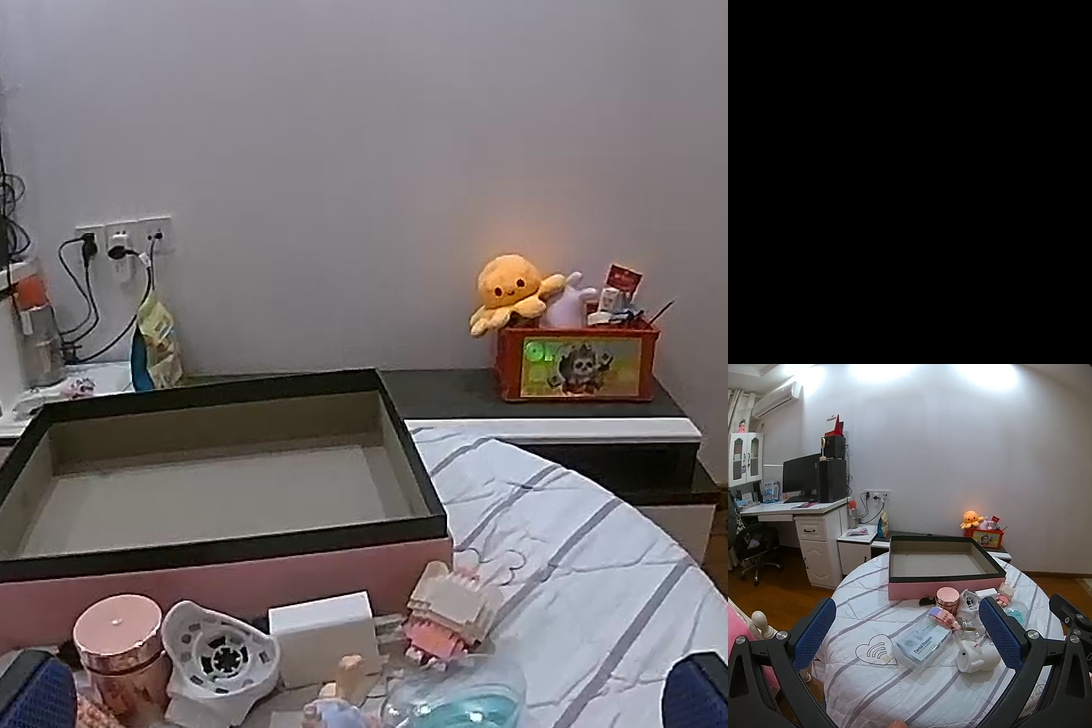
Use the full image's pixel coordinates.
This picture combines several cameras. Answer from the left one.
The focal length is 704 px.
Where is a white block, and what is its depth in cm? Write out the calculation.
Pixel: (323, 622)
Opposite edges: (279, 649), (375, 630)
Span in pixels = √((375 − 279)² + (649 − 630)²) = 98 px
Real span ≈ 4.7 cm
Distance from the camera = focal length × real span ÷ span in pixels = 704 × 4.7 ÷ 98 = 33.8 cm
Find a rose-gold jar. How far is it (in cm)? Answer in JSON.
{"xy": [119, 648], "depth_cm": 29.2}
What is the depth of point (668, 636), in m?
0.340
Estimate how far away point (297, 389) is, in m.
0.561
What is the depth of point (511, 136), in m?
1.383
